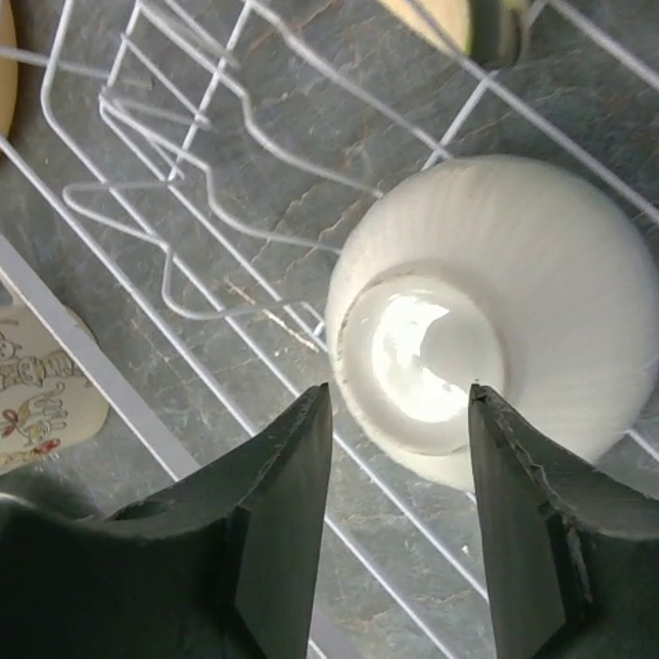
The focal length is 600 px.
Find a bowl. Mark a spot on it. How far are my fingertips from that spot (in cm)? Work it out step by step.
Where the fingertips would meet: pixel (399, 398), depth: about 15.0 cm
Bowl: pixel (496, 284), depth: about 16.6 cm
Forward = object depth - fingertip depth = 16.6 - 15.0 = 1.6 cm
Right of the fingertips: about 2.7 cm
Down from the fingertips: about -3.0 cm
Straight-line distance = sqrt(forward^2 + right^2 + down^2) = sqrt(1.6^2 + 2.7^2 + (-3.0)^2) = 4.3 cm
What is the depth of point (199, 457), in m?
0.366
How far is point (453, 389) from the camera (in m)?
0.172
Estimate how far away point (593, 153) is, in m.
0.220
